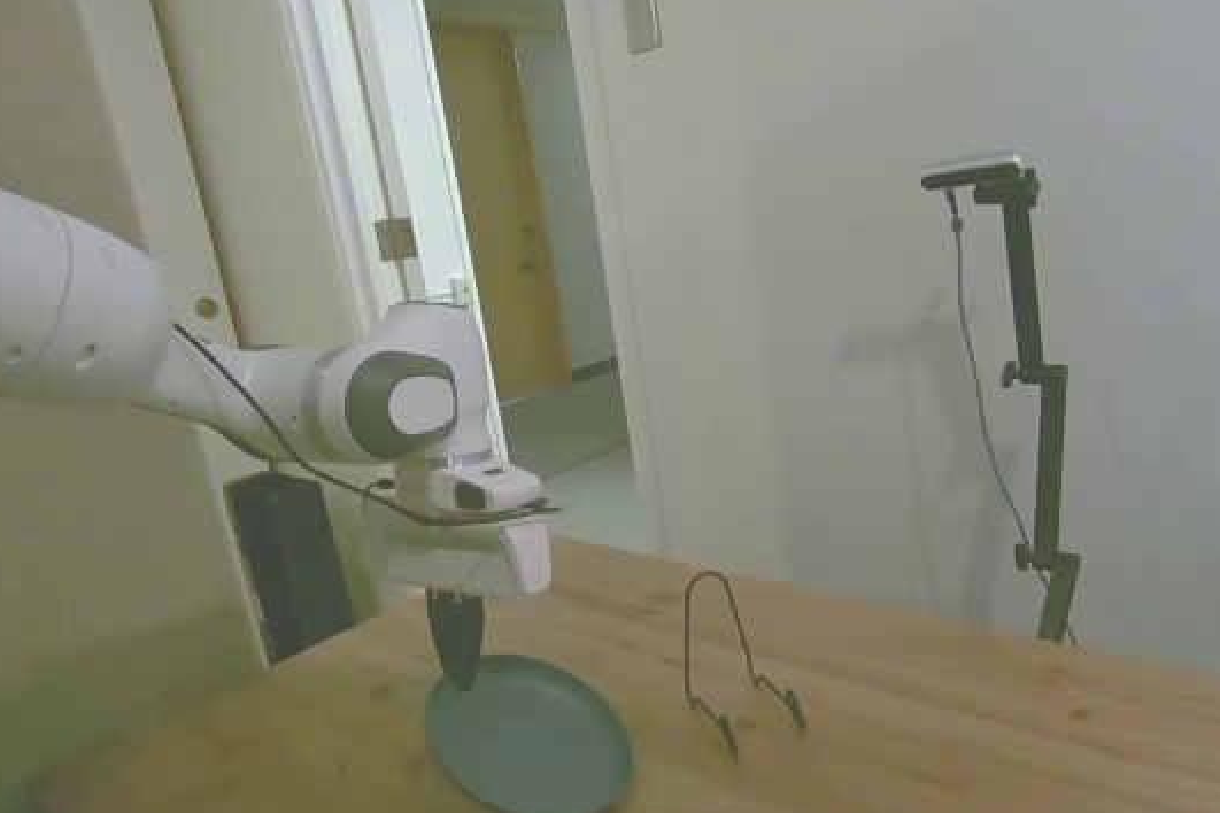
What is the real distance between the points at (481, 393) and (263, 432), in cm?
17.6
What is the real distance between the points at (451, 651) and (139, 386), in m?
0.39
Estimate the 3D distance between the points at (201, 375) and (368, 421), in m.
0.13
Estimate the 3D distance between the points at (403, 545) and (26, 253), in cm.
42.4
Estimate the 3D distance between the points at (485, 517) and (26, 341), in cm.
36.2
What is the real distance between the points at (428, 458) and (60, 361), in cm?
31.5
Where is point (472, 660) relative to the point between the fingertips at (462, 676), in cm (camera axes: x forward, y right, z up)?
-0.6, 1.0, 1.6
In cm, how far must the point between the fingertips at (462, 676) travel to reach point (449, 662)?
2.1
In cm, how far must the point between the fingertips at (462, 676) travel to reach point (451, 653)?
2.7
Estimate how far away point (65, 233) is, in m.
0.48
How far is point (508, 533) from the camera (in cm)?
75.2
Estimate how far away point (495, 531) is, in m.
0.77
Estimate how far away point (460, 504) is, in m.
0.76
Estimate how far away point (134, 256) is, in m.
0.51
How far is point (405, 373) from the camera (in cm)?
68.6
